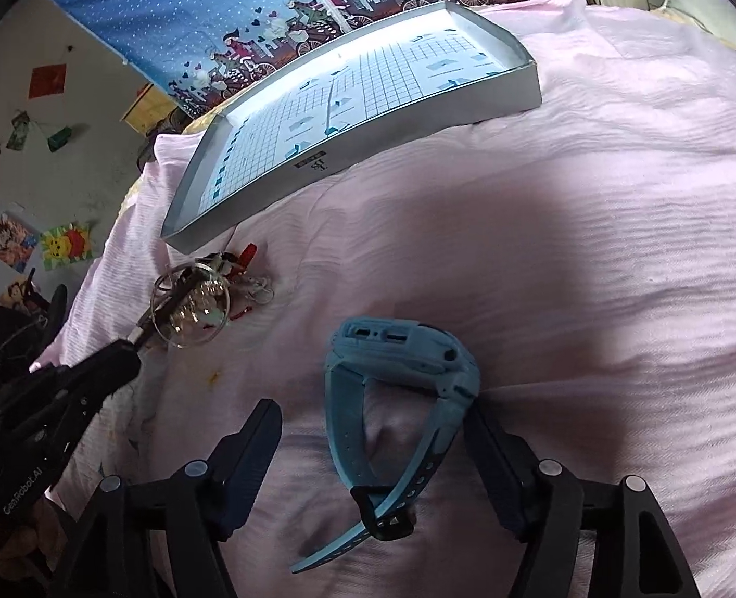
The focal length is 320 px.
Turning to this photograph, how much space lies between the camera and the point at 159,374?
0.167 meters

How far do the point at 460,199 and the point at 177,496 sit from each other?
0.533ft

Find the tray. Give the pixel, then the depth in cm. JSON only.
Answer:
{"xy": [356, 131], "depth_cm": 18.2}

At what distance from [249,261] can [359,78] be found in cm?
22.1

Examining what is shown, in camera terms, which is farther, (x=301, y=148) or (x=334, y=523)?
(x=301, y=148)

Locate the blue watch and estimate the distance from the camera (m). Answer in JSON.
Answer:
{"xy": [404, 402], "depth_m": 0.112}

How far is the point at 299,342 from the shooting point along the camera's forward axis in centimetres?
14.3

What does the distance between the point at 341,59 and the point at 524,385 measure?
0.409 metres

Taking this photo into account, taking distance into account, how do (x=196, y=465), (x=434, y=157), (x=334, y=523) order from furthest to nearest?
(x=434, y=157), (x=334, y=523), (x=196, y=465)

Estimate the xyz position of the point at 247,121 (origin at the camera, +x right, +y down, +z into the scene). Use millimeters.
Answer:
(-161, -242, 362)

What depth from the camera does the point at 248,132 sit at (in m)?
0.335

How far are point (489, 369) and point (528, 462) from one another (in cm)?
4.2

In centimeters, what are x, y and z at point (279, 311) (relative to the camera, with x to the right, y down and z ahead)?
(-4.7, 0.6, 16.5)

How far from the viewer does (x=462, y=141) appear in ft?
0.552

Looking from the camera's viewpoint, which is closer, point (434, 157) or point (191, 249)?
point (434, 157)

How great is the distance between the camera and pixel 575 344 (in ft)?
0.308

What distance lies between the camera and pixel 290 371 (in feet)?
0.440

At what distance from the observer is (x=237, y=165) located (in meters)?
0.305

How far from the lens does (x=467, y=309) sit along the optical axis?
0.121m

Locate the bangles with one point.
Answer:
(193, 308)
